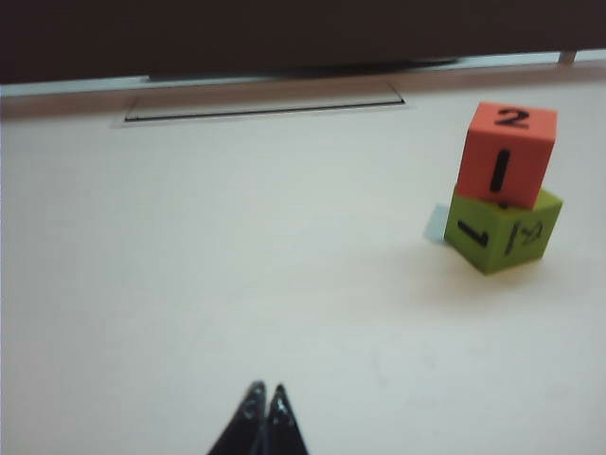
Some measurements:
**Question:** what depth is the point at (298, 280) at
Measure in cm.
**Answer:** It's 31.1 cm away.

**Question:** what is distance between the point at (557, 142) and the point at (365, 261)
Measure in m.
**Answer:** Roughly 0.306 m.

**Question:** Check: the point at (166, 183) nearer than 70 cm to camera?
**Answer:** yes

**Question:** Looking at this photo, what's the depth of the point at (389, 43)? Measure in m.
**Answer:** 0.676 m, roughly.

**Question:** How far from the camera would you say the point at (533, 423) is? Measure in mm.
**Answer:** About 218 mm from the camera.

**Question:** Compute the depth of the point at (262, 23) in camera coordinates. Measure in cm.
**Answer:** The camera is 63.8 cm from the point at (262, 23).

